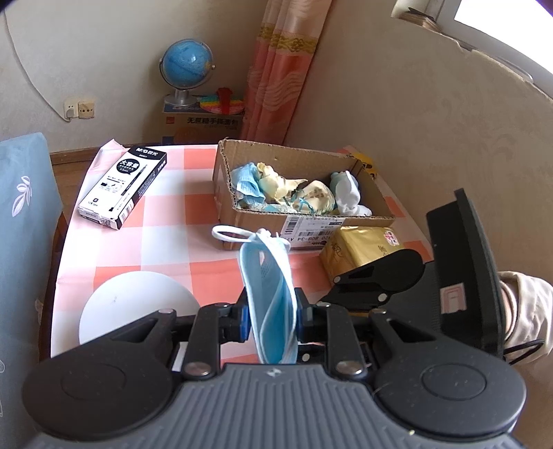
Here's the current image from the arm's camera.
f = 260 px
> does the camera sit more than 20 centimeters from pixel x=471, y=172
Yes
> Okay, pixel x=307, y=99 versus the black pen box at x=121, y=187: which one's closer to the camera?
The black pen box at x=121, y=187
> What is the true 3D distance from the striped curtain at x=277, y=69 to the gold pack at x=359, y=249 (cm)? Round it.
69 centimeters
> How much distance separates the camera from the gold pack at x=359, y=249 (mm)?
273 millimeters
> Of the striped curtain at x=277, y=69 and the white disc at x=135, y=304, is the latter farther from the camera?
No
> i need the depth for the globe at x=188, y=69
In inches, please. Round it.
31 inches
